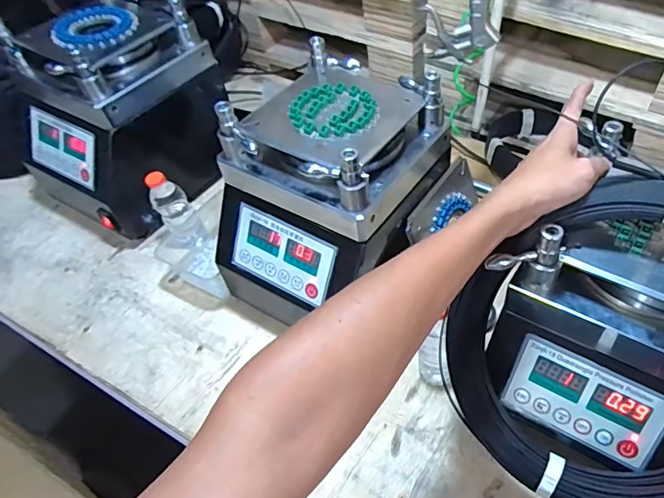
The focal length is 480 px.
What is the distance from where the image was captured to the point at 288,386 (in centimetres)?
25.7

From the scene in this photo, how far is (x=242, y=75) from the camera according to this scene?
1.276 m

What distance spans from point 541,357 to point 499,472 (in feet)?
0.595

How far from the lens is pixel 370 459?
1.919 feet

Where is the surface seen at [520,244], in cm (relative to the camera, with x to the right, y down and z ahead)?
(17.0, -0.4, 41.6)

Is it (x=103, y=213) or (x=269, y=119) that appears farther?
(x=103, y=213)

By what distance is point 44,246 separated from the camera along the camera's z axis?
3.076 ft

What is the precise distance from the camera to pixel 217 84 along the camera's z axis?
0.981m

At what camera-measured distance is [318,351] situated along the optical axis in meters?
0.273

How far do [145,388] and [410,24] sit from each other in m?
0.874

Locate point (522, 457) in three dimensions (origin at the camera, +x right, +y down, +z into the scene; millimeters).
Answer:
(186, 203, 434)

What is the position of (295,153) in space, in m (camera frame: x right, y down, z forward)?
(-0.037, -0.107, 0.583)

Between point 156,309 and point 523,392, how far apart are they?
1.888 ft

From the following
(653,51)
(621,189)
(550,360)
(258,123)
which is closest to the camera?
(621,189)

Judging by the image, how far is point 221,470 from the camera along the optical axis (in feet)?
0.765

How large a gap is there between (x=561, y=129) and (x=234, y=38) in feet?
3.204

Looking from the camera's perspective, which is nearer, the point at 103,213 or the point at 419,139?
the point at 419,139

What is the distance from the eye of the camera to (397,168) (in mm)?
594

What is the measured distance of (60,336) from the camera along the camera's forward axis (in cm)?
78.6

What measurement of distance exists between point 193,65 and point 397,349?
705mm

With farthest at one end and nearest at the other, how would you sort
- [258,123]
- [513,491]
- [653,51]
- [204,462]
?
[653,51]
[258,123]
[513,491]
[204,462]

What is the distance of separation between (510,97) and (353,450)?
29.71 inches

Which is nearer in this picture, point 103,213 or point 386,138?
point 386,138
